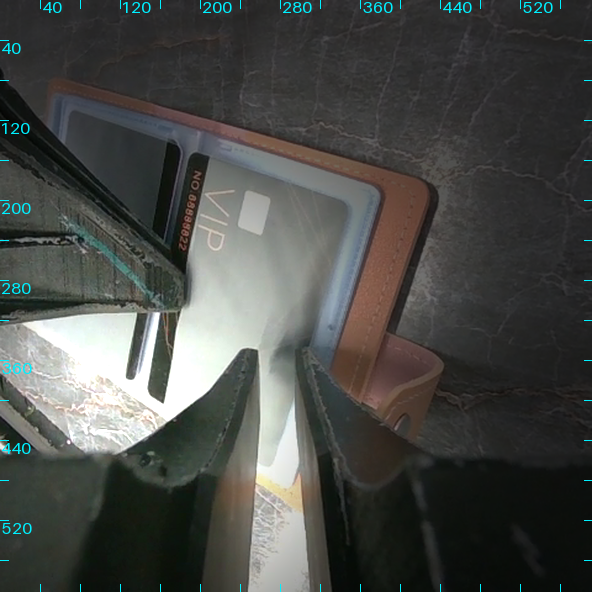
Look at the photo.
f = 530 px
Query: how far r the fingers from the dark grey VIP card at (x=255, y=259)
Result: ~1.2 inches
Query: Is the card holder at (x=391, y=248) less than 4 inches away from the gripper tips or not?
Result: yes
